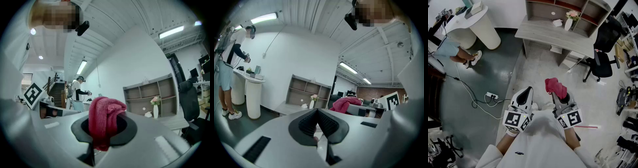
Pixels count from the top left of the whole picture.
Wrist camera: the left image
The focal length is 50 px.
distance camera the shelf at (149, 95)
A rough figure will do. Tell me briefly.
2 ft, roughly.

Tell me which of point (108, 46) and the cloth at (104, 121) is more distant from the lens. Answer in a sentence.
I'd go with point (108, 46).

Let me know whether point (93, 51) is farther from the camera than 12 ft.
No.

Estimate how far from the lens point (100, 78) is. A rough figure will do. Tell me briefly.
Depth: 6 ft.

What's the straight distance from the cloth at (104, 121) over to the shelf at (149, 95)? A rough figure will do. Tell me briefly.
3 ft

Estimate the distance from the camera to point (93, 61). A rough figure will do. Tell me briefly.
Estimated at 8 ft.

Quick one: depth of point (74, 98)? A rough figure will do. Tell me briefly.
4 ft, roughly.

distance point (93, 51) and point (82, 89)
A rough figure will do. Answer in a sentence.
They're about 9 ft apart.

